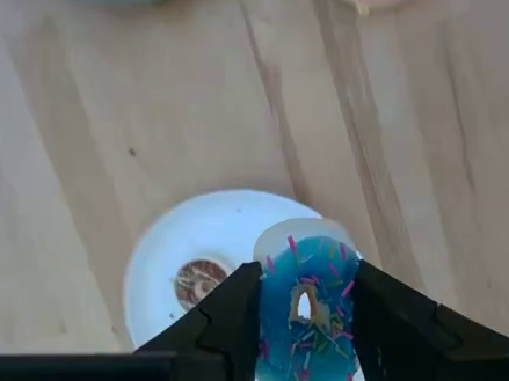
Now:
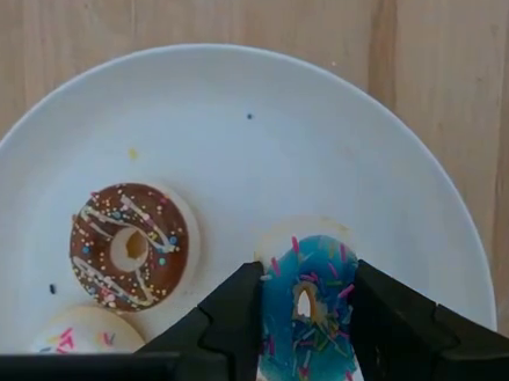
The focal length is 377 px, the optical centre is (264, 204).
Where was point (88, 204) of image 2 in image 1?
[179, 275]
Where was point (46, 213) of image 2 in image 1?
[158, 282]
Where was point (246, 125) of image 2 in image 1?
[238, 216]
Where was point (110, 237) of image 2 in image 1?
[193, 287]
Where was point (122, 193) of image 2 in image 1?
[192, 267]
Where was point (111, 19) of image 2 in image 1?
[157, 180]
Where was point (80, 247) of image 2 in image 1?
[182, 295]
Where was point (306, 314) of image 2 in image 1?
moved
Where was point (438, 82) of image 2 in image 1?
[324, 169]
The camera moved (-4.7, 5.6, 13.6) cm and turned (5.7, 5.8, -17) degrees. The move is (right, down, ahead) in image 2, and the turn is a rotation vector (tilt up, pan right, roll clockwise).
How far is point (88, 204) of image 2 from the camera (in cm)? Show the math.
In image 1: (179, 275)
Lens distortion: small
Without the rotation = (179, 275) rotated by (-5.7, -5.8, 17) degrees = (112, 281)
Parallax in y = 281 - 204 = 77 px
Pixels from centre = 281 - 204 = 77 px
Depth = (focal length × move down - pixels from centre × move ahead) / parallax = (377 × 5.6 - 77 × 13.6) / 77 = (2111.2 - 1047.2) / 77 = 1064 / 77 = 13.8 cm
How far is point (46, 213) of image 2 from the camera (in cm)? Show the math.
In image 1: (158, 282)
Lens distortion: small
Without the rotation = (158, 282) rotated by (-5.7, -5.8, 17) degrees = (88, 283)
Parallax in y = 283 - 213 = 70 px
Pixels from centre = 283 - 204 = 79 px
Depth = (focal length × move down - pixels from centre × move ahead) / parallax = (377 × 5.6 - 79 × 13.6) / 70 = (2111.2 - 1074.4) / 70 = 1036.8 / 70 = 14.8 cm
